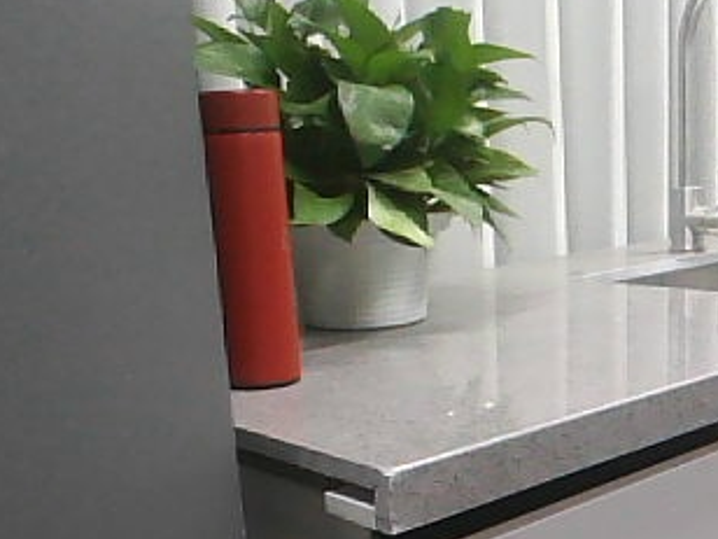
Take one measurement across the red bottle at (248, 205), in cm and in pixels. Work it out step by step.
Physical span ≈ 24.0 cm
Opposite edges: (238, 89), (265, 387)
Apparent span = √((265 - 238)² + (387 - 89)²) = 299 px
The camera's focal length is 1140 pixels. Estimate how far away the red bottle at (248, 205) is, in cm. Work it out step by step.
Distance = focal length × physical span / apparent span = 1140 × 24.0 / 299 = 91.5 cm
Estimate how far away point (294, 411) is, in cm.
87.7
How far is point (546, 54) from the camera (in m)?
1.704
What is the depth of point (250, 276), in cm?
93.0
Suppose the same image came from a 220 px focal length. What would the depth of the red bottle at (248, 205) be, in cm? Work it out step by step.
Distance = focal length × physical span / apparent span = 220 × 24.0 / 299 = 17.7 cm
